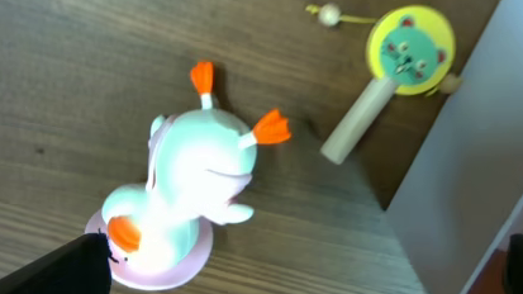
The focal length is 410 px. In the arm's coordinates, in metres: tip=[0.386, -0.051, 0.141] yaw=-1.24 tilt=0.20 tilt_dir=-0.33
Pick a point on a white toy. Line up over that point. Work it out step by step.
White toy: pixel (203, 141)
Going straight down, the gripper lands at: (277, 89)
Error right in the image ≈ -0.038 m
Error up in the image ≈ -0.015 m
Image right, in the arm's axes = (cos(yaw), sin(yaw)) = (cos(-1.24), sin(-1.24)) = (0.325, -0.946)
Image up, in the arm's axes = (-sin(yaw), cos(yaw)) = (0.946, 0.325)
Move = error right × image right + error up × image up = -0.038 × (0.325, -0.946) + (-0.015) × (0.946, 0.325) = (-0.027, 0.031) m
New position = tip + move = (0.386, -0.051) + (-0.027, 0.031) = (0.359, -0.020) m
Length of the move = √((-0.027)² + 0.031²) = 0.041 m
Lined up before the move (within 0.02 m)? 0.041 ≥ 0.02, so no
